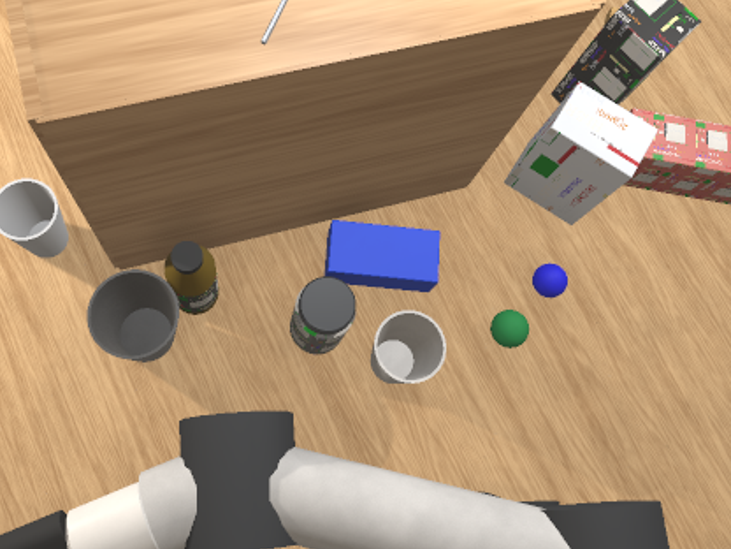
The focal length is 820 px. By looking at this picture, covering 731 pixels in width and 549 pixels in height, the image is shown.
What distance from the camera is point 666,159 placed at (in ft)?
3.127

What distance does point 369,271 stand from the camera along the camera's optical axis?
2.977ft

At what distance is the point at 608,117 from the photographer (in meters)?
0.866

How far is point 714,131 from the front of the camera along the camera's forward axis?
971mm

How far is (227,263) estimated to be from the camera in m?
0.940

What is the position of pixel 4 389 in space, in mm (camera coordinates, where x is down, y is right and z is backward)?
(123, -386, -872)

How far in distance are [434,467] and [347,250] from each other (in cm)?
25.4

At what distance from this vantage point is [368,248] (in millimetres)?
914

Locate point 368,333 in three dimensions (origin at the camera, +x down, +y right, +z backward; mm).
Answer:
(66, 3, -943)

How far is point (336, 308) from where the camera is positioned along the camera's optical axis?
2.662 feet

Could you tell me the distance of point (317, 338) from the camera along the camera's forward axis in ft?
2.721

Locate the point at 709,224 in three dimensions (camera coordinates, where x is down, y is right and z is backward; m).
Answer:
(-0.063, 0.424, -1.038)

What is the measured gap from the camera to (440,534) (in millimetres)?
619
